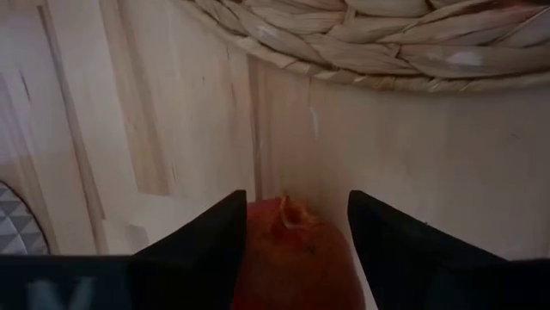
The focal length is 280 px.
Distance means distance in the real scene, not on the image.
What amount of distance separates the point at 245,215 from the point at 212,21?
3.88 inches

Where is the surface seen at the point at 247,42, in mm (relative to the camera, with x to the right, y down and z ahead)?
(-15, -56, 135)

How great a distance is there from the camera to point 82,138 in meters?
0.206

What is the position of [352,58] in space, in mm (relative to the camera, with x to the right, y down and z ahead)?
(34, -44, 123)

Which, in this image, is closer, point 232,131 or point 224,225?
point 224,225

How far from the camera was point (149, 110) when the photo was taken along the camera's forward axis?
0.584 feet

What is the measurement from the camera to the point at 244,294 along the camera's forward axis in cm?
9.1

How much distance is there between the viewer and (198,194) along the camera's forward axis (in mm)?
187

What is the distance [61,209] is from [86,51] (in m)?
0.146

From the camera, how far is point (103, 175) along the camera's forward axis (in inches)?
8.29

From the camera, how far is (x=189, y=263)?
56 millimetres

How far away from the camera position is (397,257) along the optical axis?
7.3 cm

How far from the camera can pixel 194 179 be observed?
0.603ft

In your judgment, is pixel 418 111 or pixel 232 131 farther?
pixel 232 131

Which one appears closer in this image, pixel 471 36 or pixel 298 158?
pixel 471 36

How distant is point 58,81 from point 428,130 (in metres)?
0.240

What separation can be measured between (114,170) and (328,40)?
0.578 feet
